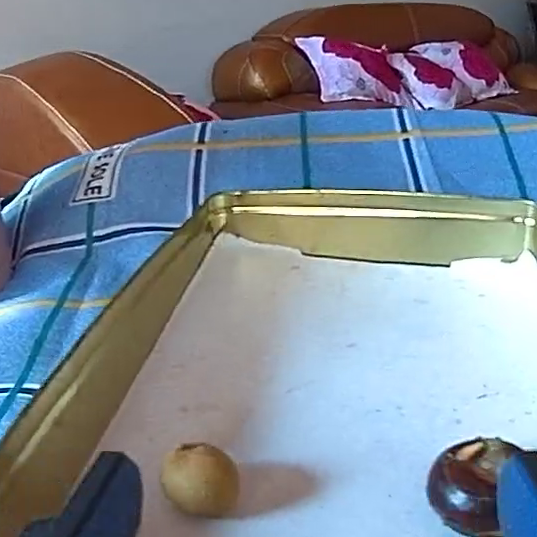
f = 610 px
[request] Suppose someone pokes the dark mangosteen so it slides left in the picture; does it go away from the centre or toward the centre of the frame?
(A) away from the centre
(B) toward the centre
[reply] B
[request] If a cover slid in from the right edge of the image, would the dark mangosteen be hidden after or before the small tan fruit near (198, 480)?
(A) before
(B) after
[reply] A
